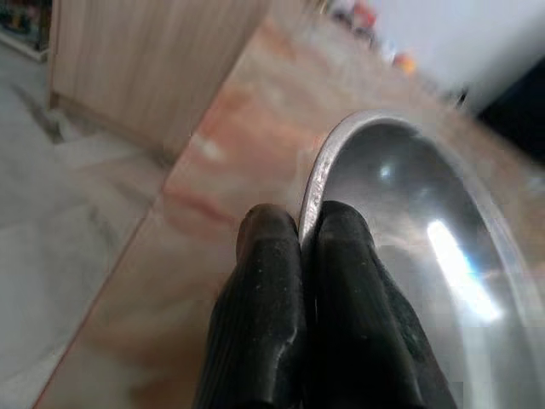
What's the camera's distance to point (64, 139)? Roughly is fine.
About 1057 mm.

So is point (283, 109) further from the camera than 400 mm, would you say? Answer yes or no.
No.

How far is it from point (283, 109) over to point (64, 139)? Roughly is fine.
About 1006 mm.

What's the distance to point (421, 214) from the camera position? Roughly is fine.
About 191 mm.

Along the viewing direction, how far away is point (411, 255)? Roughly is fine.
About 186 mm.

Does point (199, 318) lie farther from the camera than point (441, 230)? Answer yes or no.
No.

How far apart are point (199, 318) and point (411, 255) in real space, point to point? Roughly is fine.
About 116 mm.

